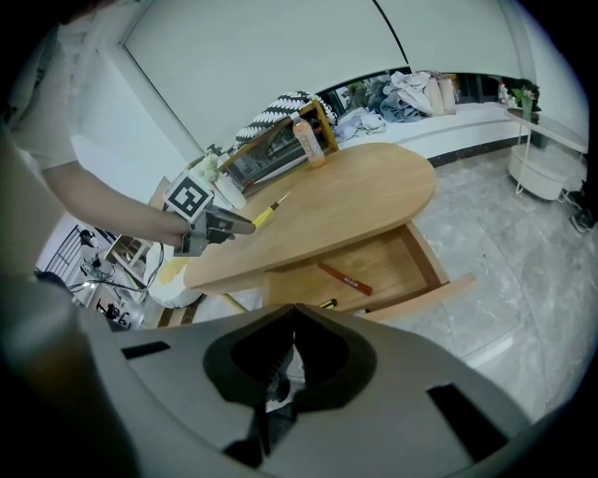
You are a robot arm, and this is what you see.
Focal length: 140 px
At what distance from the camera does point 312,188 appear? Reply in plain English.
The camera's distance to point 312,188 comes out to 0.438 m.
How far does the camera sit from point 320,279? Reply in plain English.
The range from the camera to point 320,279 is 0.337 m.
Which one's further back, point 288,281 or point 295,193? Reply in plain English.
Out of point 288,281 and point 295,193, the one further from the camera is point 295,193.
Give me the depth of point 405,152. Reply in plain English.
The distance from the camera to point 405,152 is 0.317 m.
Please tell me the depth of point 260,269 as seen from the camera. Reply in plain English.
Point 260,269 sits 0.314 m from the camera.
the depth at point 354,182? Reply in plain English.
From the lens, point 354,182 is about 0.344 m away.
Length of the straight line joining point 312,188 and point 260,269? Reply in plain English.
The segment joining point 312,188 and point 260,269 has a length of 0.294 m.
